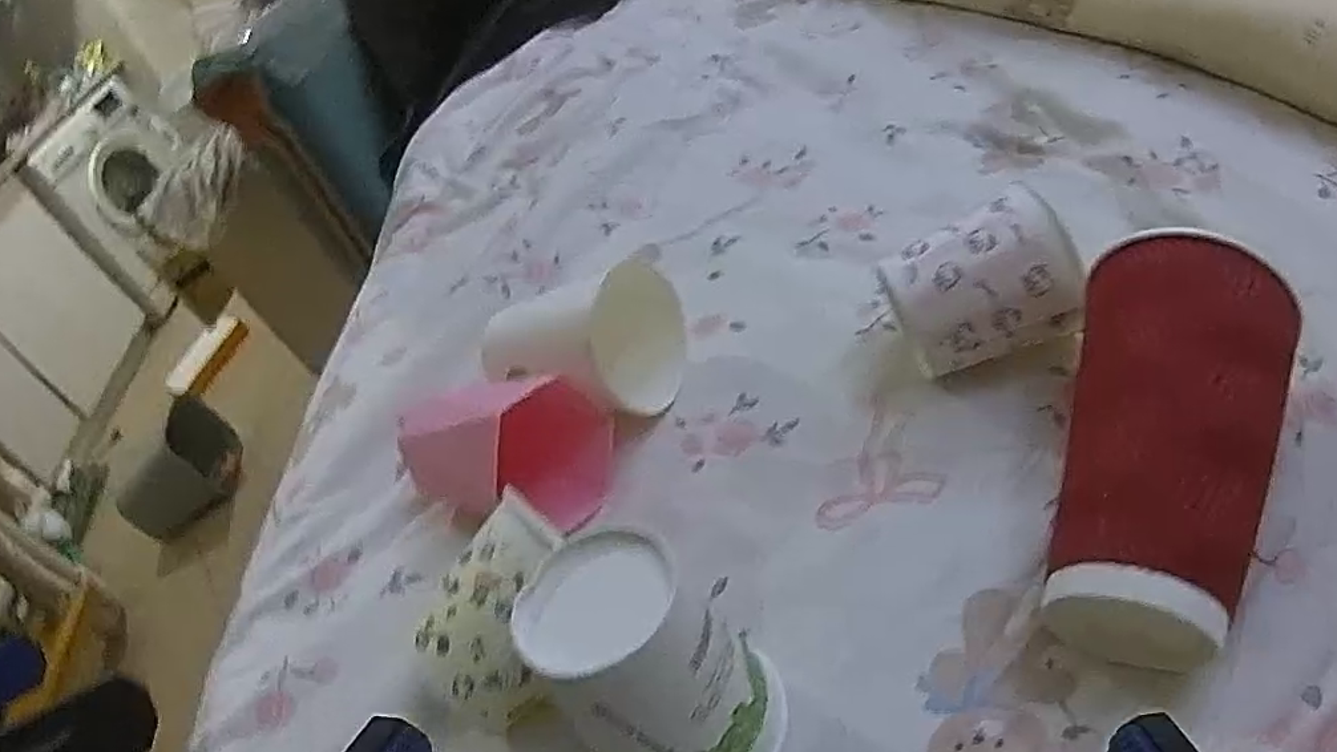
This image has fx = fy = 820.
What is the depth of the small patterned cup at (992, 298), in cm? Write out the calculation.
True span ≈ 5.6 cm
Endpoints: (954, 223), (1019, 351)
Apparent span = √((1019 - 954)² + (351 - 223)²) = 144 px
Distance = focal length × true span / apparent span = 820 × 5.6 / 144 = 31.9 cm
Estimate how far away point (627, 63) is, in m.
0.630
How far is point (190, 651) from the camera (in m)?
1.143
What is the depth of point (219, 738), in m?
0.305
